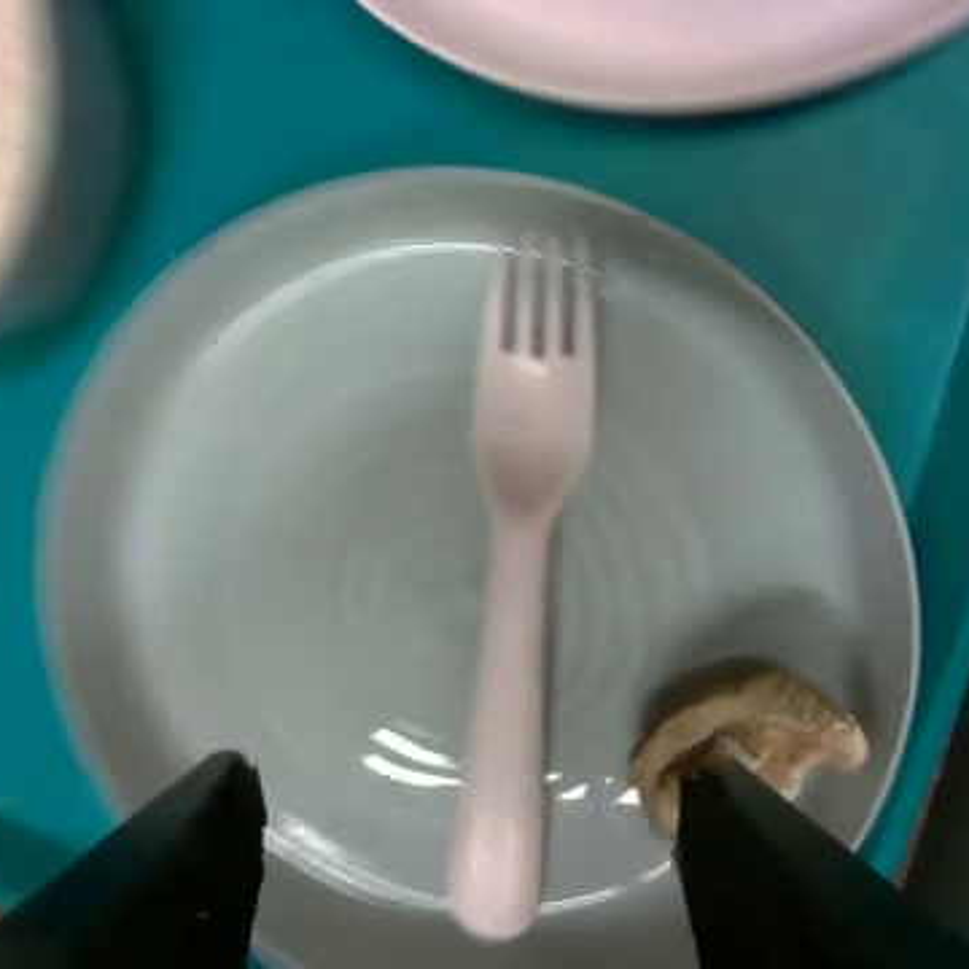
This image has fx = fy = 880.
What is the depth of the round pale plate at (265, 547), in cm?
19.3
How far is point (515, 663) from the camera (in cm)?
19.9
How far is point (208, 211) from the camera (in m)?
0.202
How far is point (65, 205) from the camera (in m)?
0.173
